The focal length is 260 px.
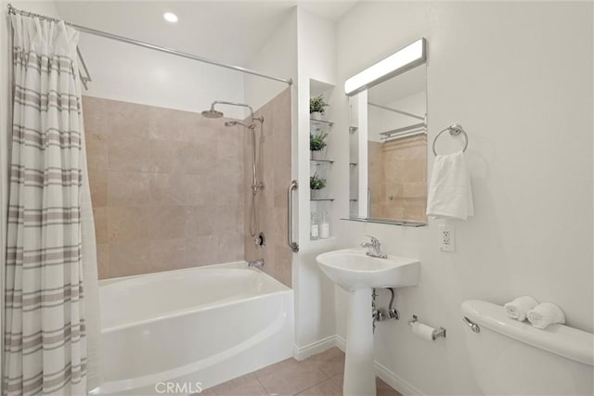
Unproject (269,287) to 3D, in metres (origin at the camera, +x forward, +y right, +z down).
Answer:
(2.22, -0.24, 0.77)

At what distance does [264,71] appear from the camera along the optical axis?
8.19 feet

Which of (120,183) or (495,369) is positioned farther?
(120,183)

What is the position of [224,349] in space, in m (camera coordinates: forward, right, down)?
(1.75, -0.49, 1.03)

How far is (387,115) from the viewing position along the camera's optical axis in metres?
1.78

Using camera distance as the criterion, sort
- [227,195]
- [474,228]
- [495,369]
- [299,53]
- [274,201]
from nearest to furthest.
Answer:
[495,369], [474,228], [299,53], [274,201], [227,195]

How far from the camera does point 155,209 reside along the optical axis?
249 centimetres

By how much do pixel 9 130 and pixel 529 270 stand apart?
2.35 meters

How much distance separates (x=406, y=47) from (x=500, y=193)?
3.25ft

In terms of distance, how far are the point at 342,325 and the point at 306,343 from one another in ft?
1.05

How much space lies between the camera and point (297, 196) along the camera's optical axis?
2.02 meters

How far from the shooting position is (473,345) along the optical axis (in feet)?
3.70

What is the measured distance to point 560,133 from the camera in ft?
3.31

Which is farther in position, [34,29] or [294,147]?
[294,147]

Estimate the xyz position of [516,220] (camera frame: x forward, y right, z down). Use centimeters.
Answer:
(113, 96, 10)

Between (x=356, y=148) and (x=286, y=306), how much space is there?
1.35 m

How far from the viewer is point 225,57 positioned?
2727 millimetres

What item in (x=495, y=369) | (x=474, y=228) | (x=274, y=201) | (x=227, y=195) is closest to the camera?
(x=495, y=369)

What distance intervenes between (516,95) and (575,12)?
0.31 m

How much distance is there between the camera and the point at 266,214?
249cm

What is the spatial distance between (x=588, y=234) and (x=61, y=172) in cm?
219

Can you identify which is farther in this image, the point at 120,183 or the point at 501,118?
the point at 120,183

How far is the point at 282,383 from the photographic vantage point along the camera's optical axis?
1728 mm
